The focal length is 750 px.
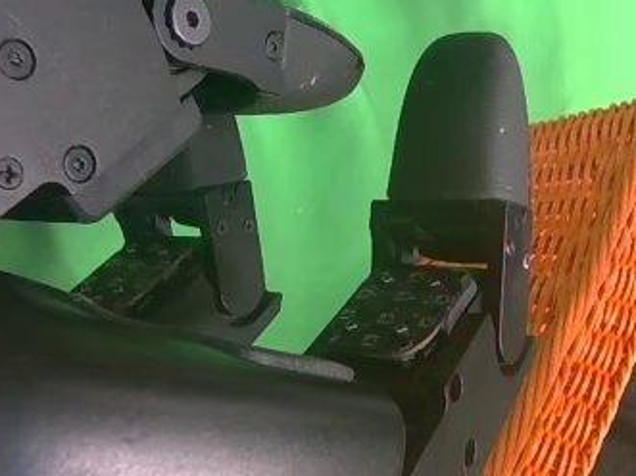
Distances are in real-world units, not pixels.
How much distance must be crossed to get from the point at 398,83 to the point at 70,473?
0.239m

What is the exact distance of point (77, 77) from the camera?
0.096 meters

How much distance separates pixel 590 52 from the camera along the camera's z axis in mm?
459

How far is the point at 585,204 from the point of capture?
311mm

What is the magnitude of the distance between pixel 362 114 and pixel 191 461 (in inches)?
8.21

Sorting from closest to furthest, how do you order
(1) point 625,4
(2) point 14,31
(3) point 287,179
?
(2) point 14,31
(3) point 287,179
(1) point 625,4

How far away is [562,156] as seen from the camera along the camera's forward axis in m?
0.345

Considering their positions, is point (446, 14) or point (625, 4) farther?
point (625, 4)

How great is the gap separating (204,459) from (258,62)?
0.071 meters

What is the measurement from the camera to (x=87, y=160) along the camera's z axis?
0.099 m

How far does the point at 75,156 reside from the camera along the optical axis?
9.8 cm

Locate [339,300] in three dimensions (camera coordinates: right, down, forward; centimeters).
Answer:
(0.9, 2.4, 29.1)

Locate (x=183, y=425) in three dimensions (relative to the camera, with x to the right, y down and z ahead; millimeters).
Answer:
(-13, 18, 74)

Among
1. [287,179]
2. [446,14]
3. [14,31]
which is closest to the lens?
[14,31]

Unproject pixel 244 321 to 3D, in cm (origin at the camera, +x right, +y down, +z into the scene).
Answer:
(-1.7, 2.0, 18.1)

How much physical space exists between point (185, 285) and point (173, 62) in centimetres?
7.0

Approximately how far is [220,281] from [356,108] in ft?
0.373

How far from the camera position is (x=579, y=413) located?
42.4 centimetres

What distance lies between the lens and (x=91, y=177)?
100 millimetres

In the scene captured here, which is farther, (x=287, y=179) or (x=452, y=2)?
(x=452, y=2)

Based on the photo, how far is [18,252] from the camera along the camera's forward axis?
8.89 inches
